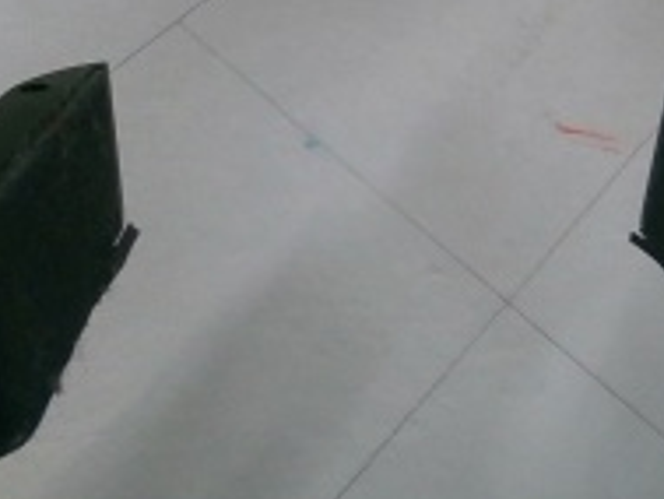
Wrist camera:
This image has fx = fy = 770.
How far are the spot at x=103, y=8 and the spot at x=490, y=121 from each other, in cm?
8.8

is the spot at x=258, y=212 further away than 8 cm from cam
Yes

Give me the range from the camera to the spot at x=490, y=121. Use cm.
15.9

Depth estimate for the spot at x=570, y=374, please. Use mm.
139

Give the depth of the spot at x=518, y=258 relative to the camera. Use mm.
148

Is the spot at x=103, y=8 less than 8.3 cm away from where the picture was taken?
No

